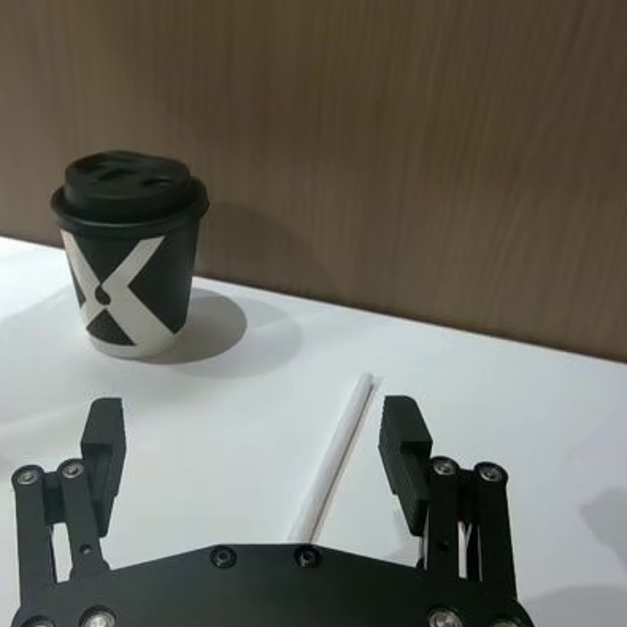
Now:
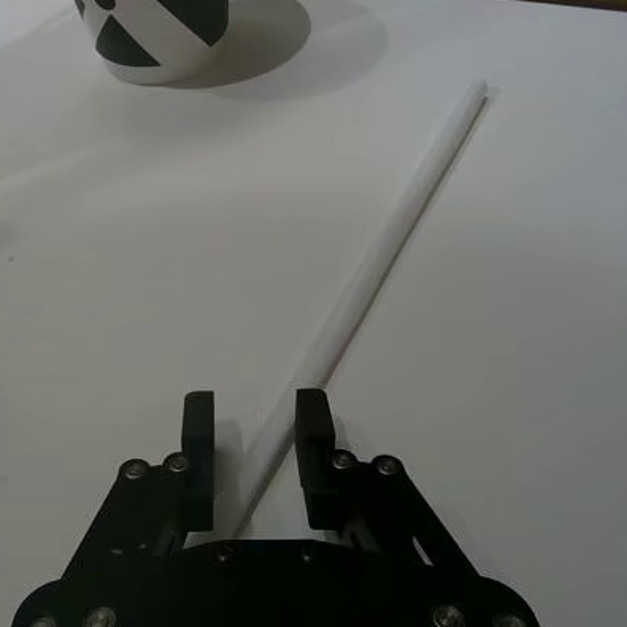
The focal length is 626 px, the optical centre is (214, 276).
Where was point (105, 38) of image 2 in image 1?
[96, 323]
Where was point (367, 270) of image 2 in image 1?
[291, 510]
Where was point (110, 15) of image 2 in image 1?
[104, 308]
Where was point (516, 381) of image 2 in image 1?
hidden
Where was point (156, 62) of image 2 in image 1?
[132, 343]
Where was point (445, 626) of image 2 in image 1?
on the gripper
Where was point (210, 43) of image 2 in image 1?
[174, 332]
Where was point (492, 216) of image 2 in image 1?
[380, 473]
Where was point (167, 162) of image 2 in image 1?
[138, 420]
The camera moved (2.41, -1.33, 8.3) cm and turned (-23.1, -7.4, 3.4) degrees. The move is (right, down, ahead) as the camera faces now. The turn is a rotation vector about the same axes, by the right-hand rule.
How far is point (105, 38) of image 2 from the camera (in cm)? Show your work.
Same point in image 1: (96, 323)
Lens distortion: small
With the camera's turn undone = (96, 323) rotated by (23.1, 7.4, -3.4) degrees = (171, 69)
Disparity in x = 171 - 105 = 66 px
Pixels from centre = 171 - 214 = -43 px
Depth = (focal length * move right - pixels from centre * move ahead) / disparity = (626 * 2.41 - (-43) * 8.3) / 66 = (1508.66 - (-356.9)) / 66 = 1865.56 / 66 = 28.3 cm
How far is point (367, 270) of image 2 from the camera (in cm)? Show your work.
Same point in image 1: (291, 510)
Lens distortion: small
With the camera's turn undone = (291, 510) rotated by (23.1, 7.4, -3.4) degrees = (374, 243)
Disparity in y = 243 - 270 = -27 px
Pixels from centre = 243 - 276 = -33 px
Depth = (focal length * move down - pixels from centre * move ahead) / disparity = (626 * (-1.33) - (-33) * 8.3) / (-27) = (-832.58 - (-273.9)) / (-27) = -558.68 / (-27) = 20.7 cm
